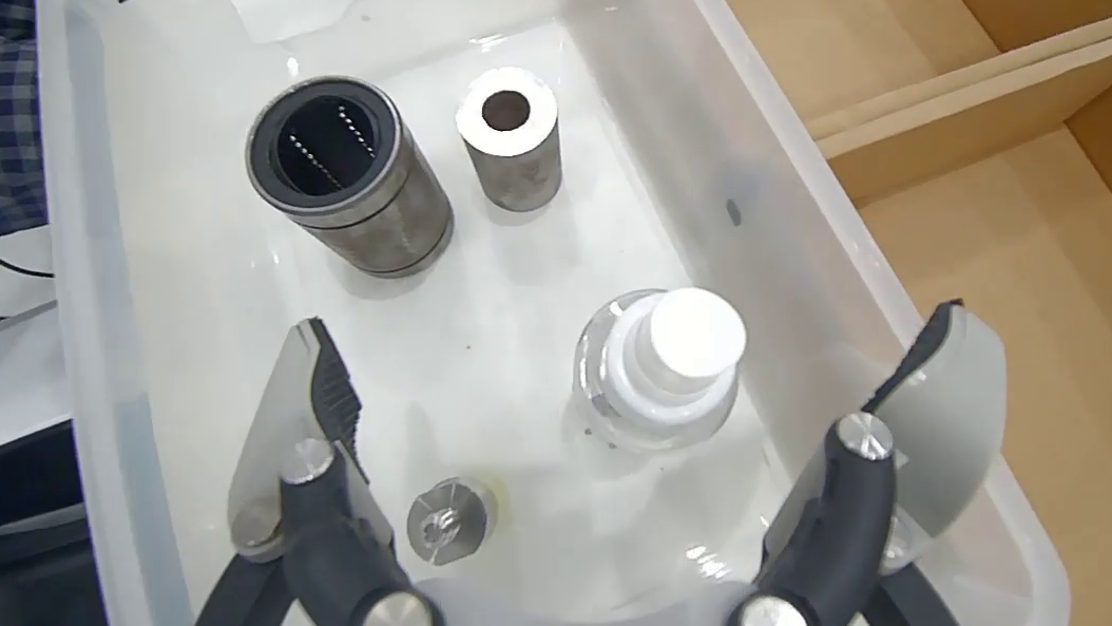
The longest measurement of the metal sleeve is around 6.0 centimetres.
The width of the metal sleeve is 3.4 centimetres.
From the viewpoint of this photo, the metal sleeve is 18.4 centimetres away.
